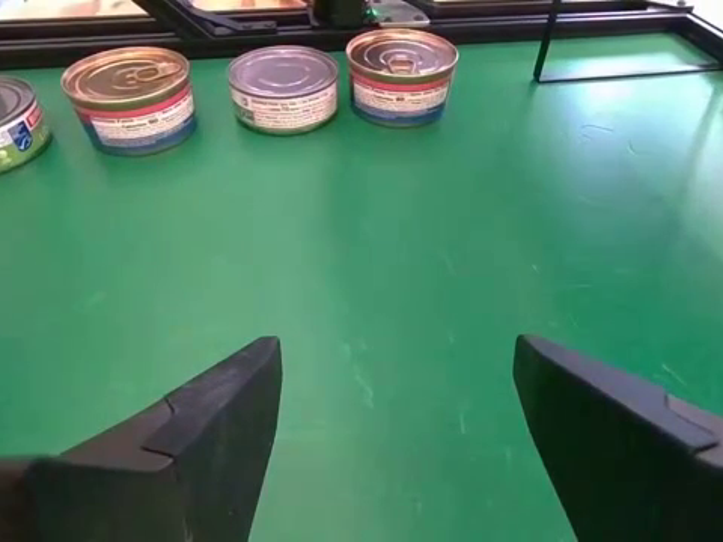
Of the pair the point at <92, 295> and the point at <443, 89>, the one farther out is the point at <443, 89>.
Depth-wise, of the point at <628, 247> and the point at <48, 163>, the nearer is the point at <628, 247>.
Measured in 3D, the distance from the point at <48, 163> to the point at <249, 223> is 16.3 centimeters.
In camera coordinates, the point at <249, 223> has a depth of 30.1 centimeters.
